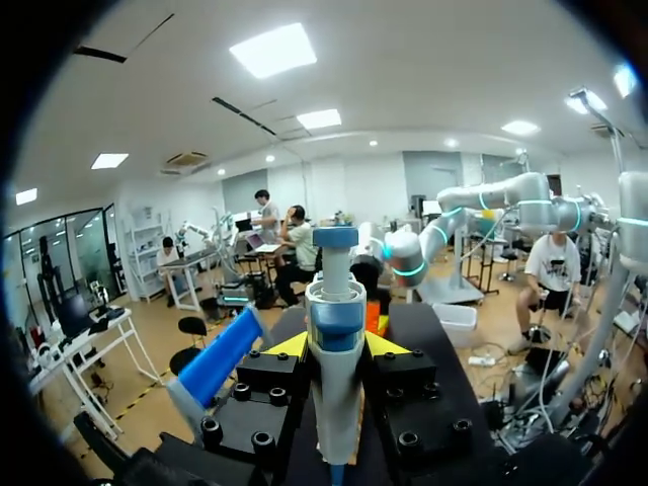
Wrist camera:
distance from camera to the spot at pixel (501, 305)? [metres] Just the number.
1.973
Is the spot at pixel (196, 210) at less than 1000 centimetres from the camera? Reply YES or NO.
YES
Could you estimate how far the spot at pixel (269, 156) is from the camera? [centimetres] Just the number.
435.5
